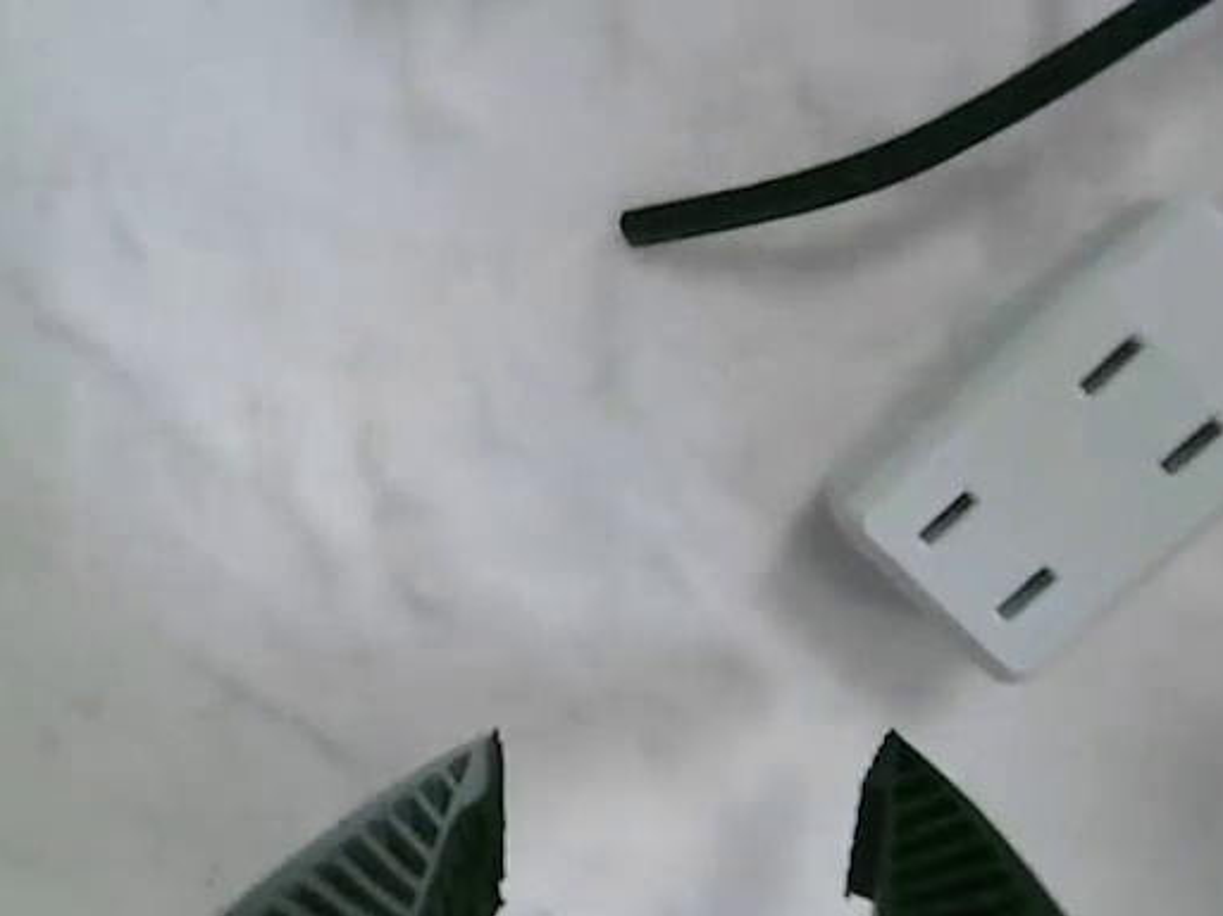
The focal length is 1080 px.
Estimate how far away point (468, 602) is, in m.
0.136
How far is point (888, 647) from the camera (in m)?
0.134
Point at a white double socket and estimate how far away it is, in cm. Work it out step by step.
Location: (1093, 466)
Opposite edges: (1018, 296), (1210, 524)
Span in pixels = √((1210 − 1018)² + (524 − 296)²) = 298 px
True span ≈ 3.3 cm
Depth = focal length × true span ÷ span in pixels = 1080 × 3.3 ÷ 298 = 12.0 cm
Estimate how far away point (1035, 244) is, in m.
0.119
